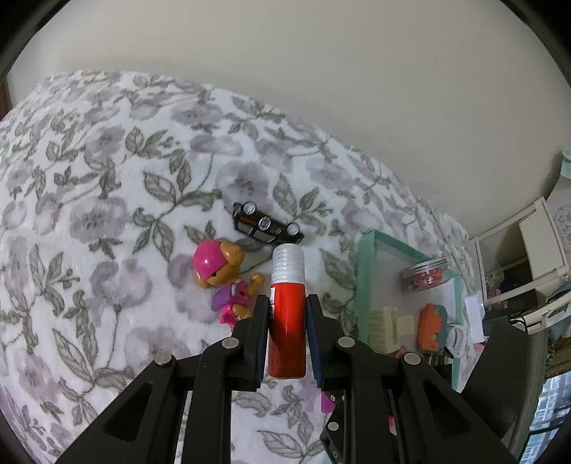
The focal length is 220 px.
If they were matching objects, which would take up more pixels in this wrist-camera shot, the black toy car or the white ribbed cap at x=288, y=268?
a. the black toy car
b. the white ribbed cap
b
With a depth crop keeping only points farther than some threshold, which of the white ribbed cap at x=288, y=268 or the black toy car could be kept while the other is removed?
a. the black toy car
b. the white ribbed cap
a
